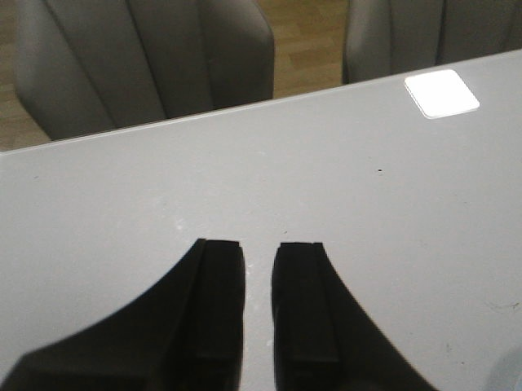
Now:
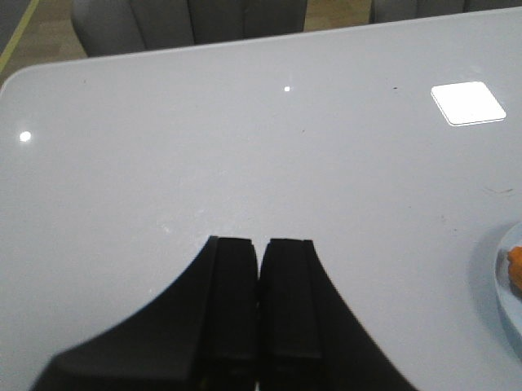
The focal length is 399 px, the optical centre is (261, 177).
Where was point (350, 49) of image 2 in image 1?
[328, 117]
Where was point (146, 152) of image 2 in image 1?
[110, 271]
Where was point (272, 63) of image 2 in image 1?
[246, 140]
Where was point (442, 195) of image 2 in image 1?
[442, 315]
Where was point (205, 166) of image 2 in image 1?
hidden
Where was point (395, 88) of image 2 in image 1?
[380, 169]
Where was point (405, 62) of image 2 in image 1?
[388, 133]
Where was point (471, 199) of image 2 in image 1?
[473, 321]
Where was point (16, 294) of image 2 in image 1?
out of view
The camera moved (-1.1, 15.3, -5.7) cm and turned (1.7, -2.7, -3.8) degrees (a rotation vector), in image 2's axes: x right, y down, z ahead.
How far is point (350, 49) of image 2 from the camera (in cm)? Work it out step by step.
In image 1: (328, 117)
Lens distortion: small
Corrected for the turn = (328, 117) rotated by (-1.7, 2.7, 3.8) degrees = (351, 134)
Disparity in y = 134 − 49 = 85 px
Pixels from centre = 134 − 177 = -43 px
Depth = (focal length × move down − pixels from centre × move ahead) ÷ disparity = (399 × 15.3 − (-43) × (-5.7)) ÷ 85 = (6104.7 − 245.1) ÷ 85 = 5859.6 ÷ 85 = 68.9 cm
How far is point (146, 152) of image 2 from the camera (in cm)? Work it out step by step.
In image 1: (110, 271)
Lens distortion: small
Corrected for the turn = (110, 271) rotated by (-1.7, 2.7, 3.8) degrees = (124, 272)
Disparity in y = 272 − 152 = 120 px
Pixels from centre = 272 − 177 = 95 px
Depth = (focal length × move down − pixels from centre × move ahead) ÷ disparity = (399 × 15.3 − 95 × (-5.7)) ÷ 120 = (6104.7 − (-541.5)) ÷ 120 = 6646.2 ÷ 120 = 55.4 cm
